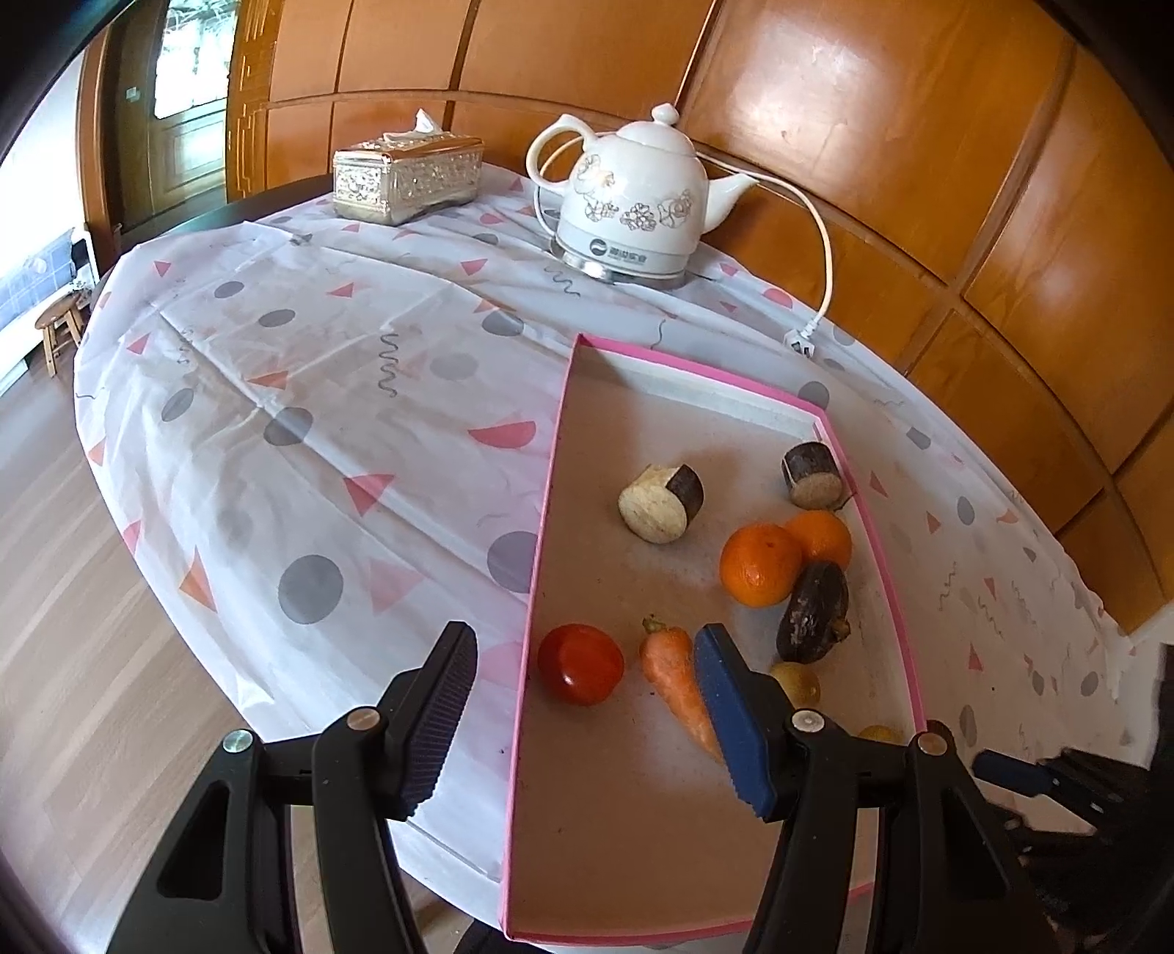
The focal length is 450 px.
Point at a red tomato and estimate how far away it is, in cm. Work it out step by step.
Pixel: (580, 660)
Edge pixels: (561, 700), (597, 628)
Size in pixels = √((597 - 561)² + (700 - 628)²) = 80 px
Actual size ≈ 2.8 cm
Distance from the camera = focal length × actual size / size in pixels = 450 × 2.8 / 80 = 15.8 cm
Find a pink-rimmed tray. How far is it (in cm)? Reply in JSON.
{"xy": [633, 839], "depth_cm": 12.9}
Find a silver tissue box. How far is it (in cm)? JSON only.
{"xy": [389, 180], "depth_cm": 35.6}
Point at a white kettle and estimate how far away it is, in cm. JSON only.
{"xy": [642, 200], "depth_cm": 33.3}
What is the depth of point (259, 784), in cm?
5.2
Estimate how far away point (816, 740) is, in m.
0.067
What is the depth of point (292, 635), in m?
0.148
